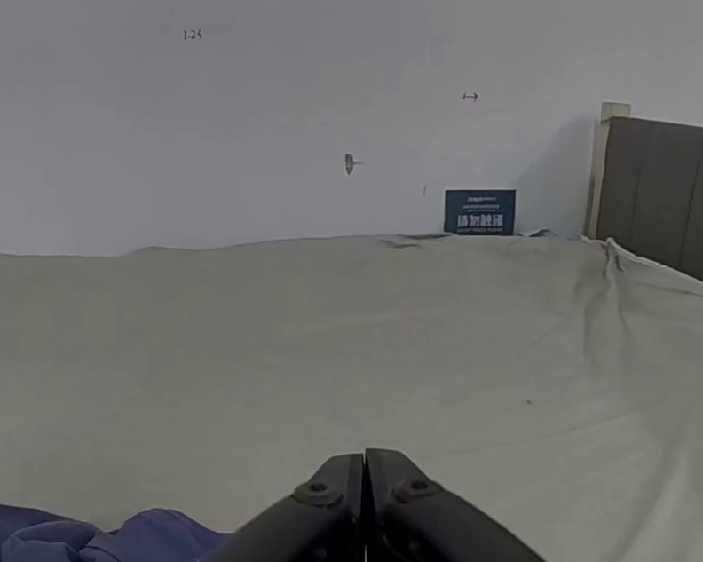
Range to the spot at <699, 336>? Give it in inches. 23.4 in
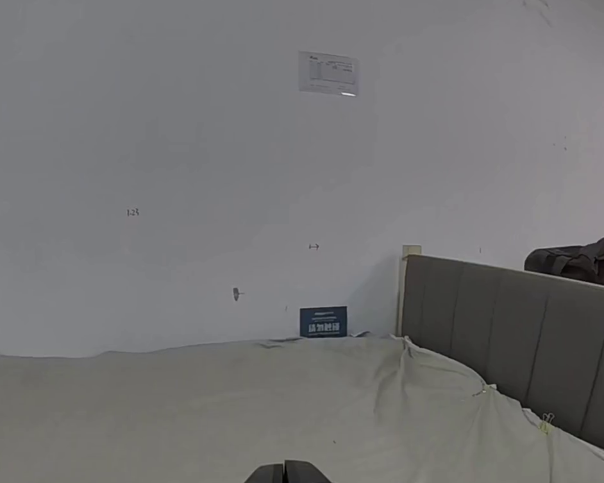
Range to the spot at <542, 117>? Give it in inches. 60.6 in
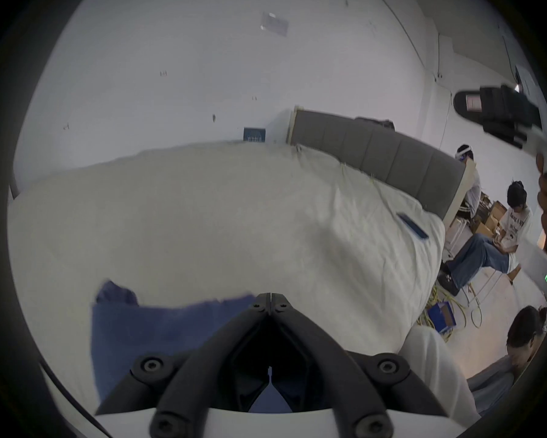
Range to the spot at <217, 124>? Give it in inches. 38.0 in
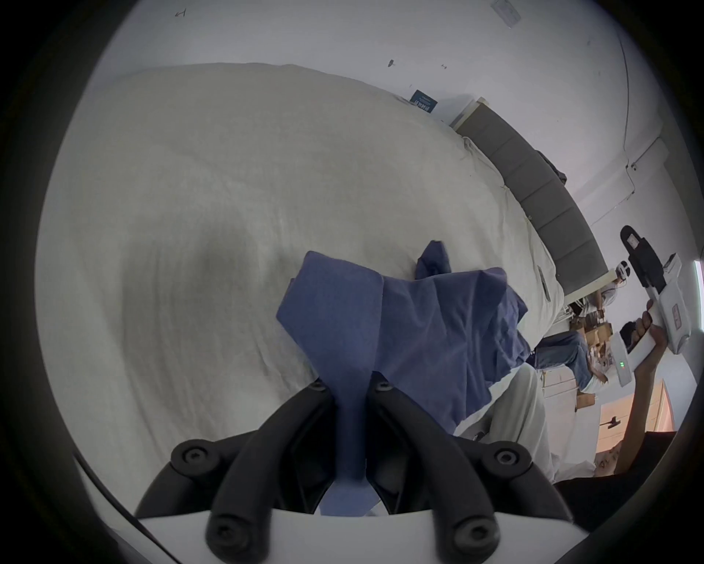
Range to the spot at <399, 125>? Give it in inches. 19.0 in
